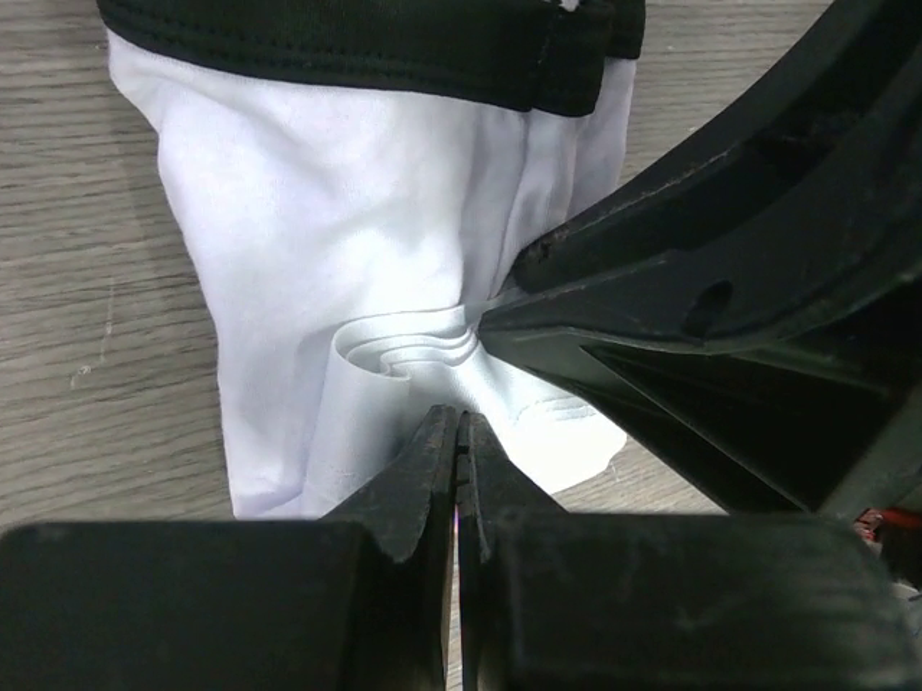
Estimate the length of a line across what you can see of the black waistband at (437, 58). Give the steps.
Actual span: about 8.7 cm
Opposite edges: (175, 58), (634, 58)
Span in pixels = 634 - 175 = 459 px
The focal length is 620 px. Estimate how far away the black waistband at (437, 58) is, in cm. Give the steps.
Depth = focal length * actual span / span in pixels = 620 * 8.7 / 459 = 11.8 cm
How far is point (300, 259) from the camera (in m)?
0.123
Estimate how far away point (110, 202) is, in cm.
11.9
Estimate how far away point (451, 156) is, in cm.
12.4
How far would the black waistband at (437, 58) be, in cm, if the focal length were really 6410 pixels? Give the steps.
Depth = focal length * actual span / span in pixels = 6410 * 8.7 / 459 = 121.5 cm
